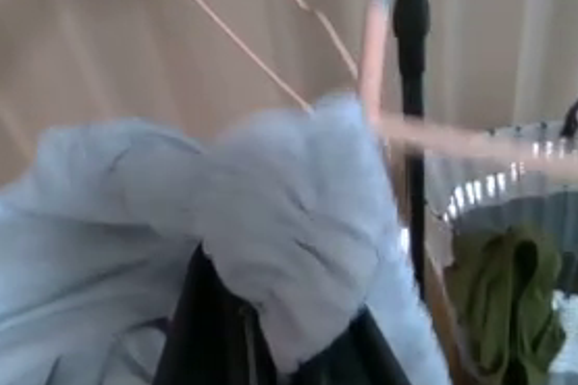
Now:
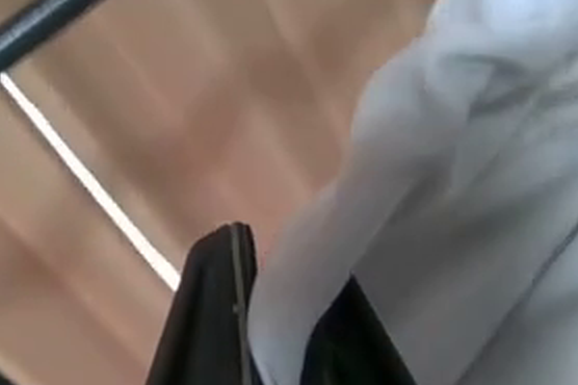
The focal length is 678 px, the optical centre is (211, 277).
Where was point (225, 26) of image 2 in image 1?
out of view
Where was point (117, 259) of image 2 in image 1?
out of view
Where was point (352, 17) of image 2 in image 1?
[15, 20]
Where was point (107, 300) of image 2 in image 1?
out of view
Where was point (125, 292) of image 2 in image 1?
out of view
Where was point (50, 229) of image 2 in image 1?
out of view
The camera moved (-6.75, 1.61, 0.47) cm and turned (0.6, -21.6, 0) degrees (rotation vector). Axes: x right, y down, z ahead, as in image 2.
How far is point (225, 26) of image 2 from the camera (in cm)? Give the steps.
Match in image 1: out of view, so can't triangulate
Estimated depth ≈ 57.5 cm
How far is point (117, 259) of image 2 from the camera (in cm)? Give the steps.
Match in image 1: out of view, so can't triangulate
Estimated depth ≈ 70.3 cm
